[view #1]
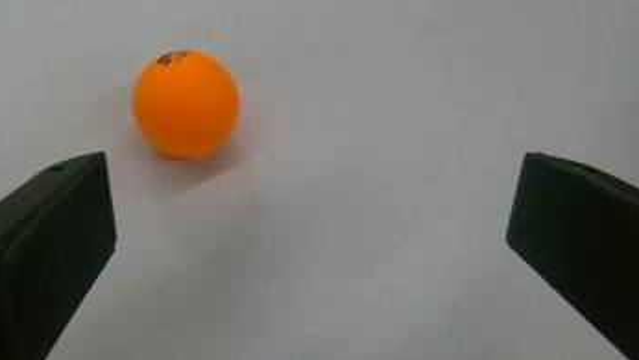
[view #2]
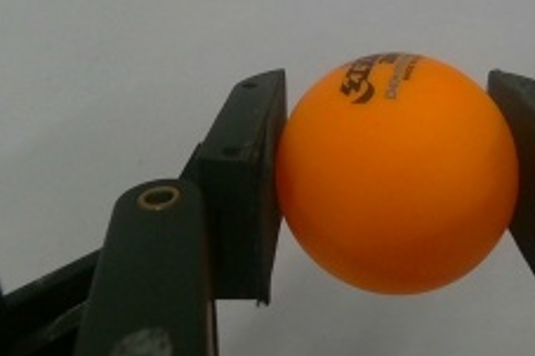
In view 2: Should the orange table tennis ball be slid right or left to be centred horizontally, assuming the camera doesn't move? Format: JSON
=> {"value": "left"}
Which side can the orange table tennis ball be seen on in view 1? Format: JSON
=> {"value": "left"}
